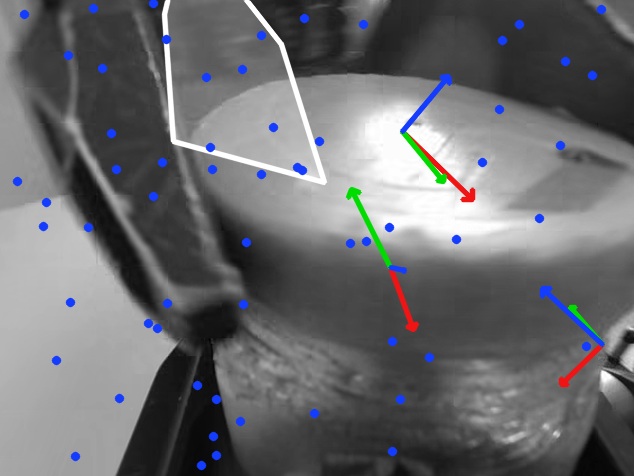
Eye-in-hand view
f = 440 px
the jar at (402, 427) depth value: 5.5 centimeters
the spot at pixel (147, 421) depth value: 5.8 centimeters
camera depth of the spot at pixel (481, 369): 5.4 centimeters
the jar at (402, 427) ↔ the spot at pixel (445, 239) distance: 2.5 centimeters
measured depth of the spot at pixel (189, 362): 6.6 centimeters
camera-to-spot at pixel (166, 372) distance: 6.4 centimeters
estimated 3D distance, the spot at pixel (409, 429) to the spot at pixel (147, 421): 3.5 centimeters
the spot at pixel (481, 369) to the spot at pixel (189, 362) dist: 4.1 centimeters
